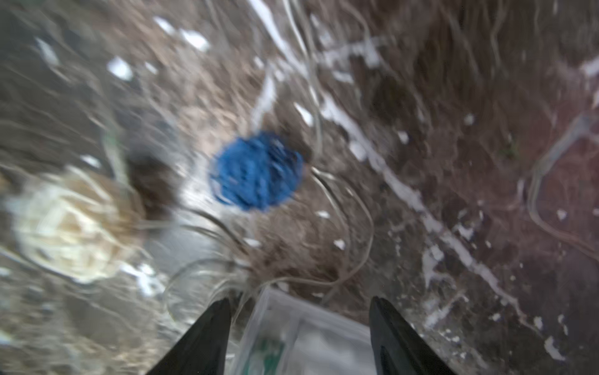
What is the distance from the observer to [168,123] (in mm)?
85

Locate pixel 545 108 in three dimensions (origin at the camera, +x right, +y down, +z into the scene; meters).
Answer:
(0.113, -0.036, 0.095)

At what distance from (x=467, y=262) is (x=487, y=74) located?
0.083 metres

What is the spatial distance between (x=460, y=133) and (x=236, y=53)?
102mm

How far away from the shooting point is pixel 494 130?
9.5cm

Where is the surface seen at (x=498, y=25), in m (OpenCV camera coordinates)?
(0.084, -0.065, 0.087)

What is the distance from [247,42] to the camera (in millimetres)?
82

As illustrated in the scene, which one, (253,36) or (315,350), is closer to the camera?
(253,36)

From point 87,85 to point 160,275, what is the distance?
0.078 meters

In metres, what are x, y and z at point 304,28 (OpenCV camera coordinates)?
(0.003, -0.060, 0.082)

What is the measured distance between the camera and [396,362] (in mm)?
69

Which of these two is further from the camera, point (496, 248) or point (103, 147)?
point (496, 248)

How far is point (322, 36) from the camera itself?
0.273 feet

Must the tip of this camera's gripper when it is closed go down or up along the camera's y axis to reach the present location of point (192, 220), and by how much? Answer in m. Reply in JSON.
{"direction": "up", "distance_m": 0.039}

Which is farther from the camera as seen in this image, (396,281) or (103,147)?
(396,281)

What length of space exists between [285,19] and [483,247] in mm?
135

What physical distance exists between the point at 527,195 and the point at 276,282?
0.130 meters

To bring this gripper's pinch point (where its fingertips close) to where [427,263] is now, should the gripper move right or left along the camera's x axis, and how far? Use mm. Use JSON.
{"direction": "right", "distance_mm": 65}

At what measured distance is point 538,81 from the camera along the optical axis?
0.093 meters

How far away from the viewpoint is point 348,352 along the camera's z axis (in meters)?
0.113

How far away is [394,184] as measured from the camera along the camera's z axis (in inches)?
3.82

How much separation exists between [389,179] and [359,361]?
0.093 metres

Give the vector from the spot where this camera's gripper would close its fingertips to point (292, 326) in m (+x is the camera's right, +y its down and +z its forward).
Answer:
(-0.003, 0.013, 0.012)

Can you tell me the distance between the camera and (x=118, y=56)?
3.14 inches

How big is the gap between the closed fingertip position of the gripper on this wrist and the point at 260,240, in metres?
0.035
